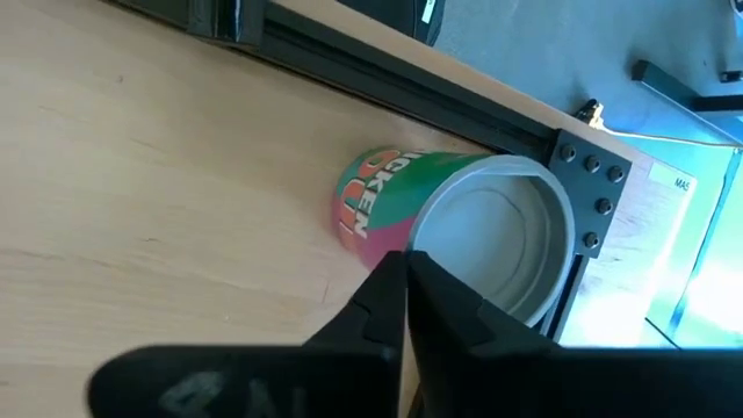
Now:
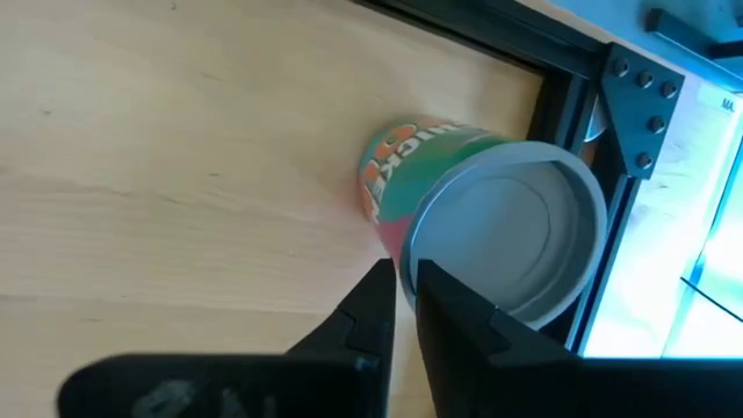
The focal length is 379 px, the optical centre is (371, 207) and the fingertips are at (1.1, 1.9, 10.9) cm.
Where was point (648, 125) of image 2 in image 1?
[596, 207]
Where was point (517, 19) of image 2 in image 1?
[465, 103]
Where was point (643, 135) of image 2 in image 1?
[591, 215]
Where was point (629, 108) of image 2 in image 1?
[577, 190]
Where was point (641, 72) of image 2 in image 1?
[588, 157]
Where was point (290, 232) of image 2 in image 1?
[228, 297]
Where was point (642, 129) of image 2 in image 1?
[590, 210]
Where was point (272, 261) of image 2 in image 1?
[205, 326]
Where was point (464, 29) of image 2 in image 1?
[412, 111]
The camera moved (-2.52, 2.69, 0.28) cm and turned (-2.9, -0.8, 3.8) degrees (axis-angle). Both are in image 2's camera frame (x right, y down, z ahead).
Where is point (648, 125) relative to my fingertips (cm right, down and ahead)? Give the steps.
Match in image 1: (596, 207)
Lens distortion: small
Without the rotation = (596, 207) rotated by (2.9, 0.8, -3.8) degrees = (603, 172)
Shift in y = 172 − 125 = 47 px
Pixels from centre = 172 − 207 = -35 px
Depth = (focal length × move down − pixels from centre × move ahead) / shift = (379 × 2.69 − (-35) × 0.28) / 47 = (1019.51 − (-9.8)) / 47 = 1029.31 / 47 = 21.9 cm
Right of the camera ≈ 16.2 cm
Down from the camera ≈ -4.7 cm
From the fingertips = (right, down, depth) − fingertips = (16.2, -4.7, 21.9) − (1.1, 1.9, 10.9) = (15.1, -6.6, 11.0) cm
Would the fingertips close on that exact spot? no
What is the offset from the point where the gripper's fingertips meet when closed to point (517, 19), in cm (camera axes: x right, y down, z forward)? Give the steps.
Match in image 1: (465, 103)
Lens distortion: small
Without the rotation = (465, 103) rotated by (2.9, 0.8, -3.8) degrees = (464, 75)
Shift in y = 75 − 19 = 56 px
Pixels from centre = 75 − 207 = -132 px
Depth = (focal length × move down − pixels from centre × move ahead) / shift = (379 × 2.69 − (-132) × 0.28) / 56 = (1019.51 − (-36.96)) / 56 = 1056.47 / 56 = 18.9 cm
Right of the camera = (x − centre x) × depth / focal length = (517 − 371) × 18.9 / 379 = 7.3 cm
Down from the camera = (y − centre y) × depth / focal length = (19 − 207) × 18.9 / 379 = -9.4 cm
From the fingertips = (right, down, depth) − fingertips = (7.3, -9.4, 18.9) − (1.1, 1.9, 10.9) = (6.2, -11.3, 8.0) cm
Would the fingertips close on that exact spot? no
